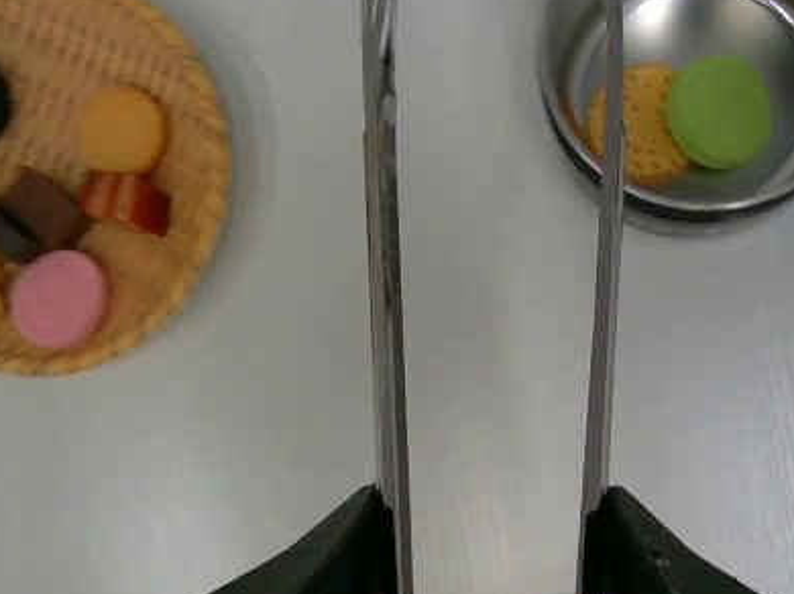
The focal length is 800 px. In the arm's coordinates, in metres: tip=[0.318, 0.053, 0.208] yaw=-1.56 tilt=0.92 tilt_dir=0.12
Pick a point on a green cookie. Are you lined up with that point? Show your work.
Green cookie: at (719, 104)
Spot straight below the gripper: (556, 455)
Error right in the picture ≈ 0.064 m
Error up in the picture ≈ 0.137 m
Picture right, in the arm's axes = (cos(yaw), sin(yaw)) = (cos(-1.56), sin(-1.56)) = (0.011, -1.000)
Picture up, in the arm's axes = (-sin(yaw), cos(yaw)) = (1.000, 0.011)
Move = error right × picture right + error up × picture up = 0.064 × (0.011, -1.000) + 0.137 × (1.000, 0.011) = (0.138, -0.062) m
Target = tip + move = (0.318, 0.053) + (0.138, -0.062) = (0.456, -0.009) m
Distance to move = √(0.138² + (-0.062)²) = 0.151 m
Lined up (within 0.02 m)? 0.151 ≥ 0.02, so no
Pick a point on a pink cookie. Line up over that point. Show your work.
Pink cookie: at (58, 300)
Spot straight below the gripper: (556, 455)
Error right in the picture ≈ -0.214 m
Error up in the picture ≈ 0.066 m
Picture right, in the arm's axes = (cos(yaw), sin(yaw)) = (cos(-1.56), sin(-1.56)) = (0.011, -1.000)
Picture up, in the arm's axes = (-sin(yaw), cos(yaw)) = (1.000, 0.011)
Move = error right × picture right + error up × picture up = -0.214 × (0.011, -1.000) + 0.066 × (1.000, 0.011) = (0.064, 0.215) m
Target = tip + move = (0.318, 0.053) + (0.064, 0.215) = (0.382, 0.268) m
Distance to move = √(0.064² + 0.215²) = 0.224 m
Already lined up (within 0.02 m)? 0.224 ≥ 0.02, so no
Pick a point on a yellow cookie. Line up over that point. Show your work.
Yellow cookie: at (123, 127)
Spot straight below the gripper: (556, 455)
Error right in the picture ≈ -0.184 m
Error up in the picture ≈ 0.140 m
Picture right, in the arm's axes = (cos(yaw), sin(yaw)) = (cos(-1.56), sin(-1.56)) = (0.011, -1.000)
Picture up, in the arm's axes = (-sin(yaw), cos(yaw)) = (1.000, 0.011)
Move = error right × picture right + error up × picture up = -0.184 × (0.011, -1.000) + 0.140 × (1.000, 0.011) = (0.138, 0.186) m
Target = tip + move = (0.318, 0.053) + (0.138, 0.186) = (0.456, 0.239) m
Distance to move = √(0.138² + 0.186²) = 0.232 m
Already lined up (within 0.02 m)? 0.232 ≥ 0.02, so no
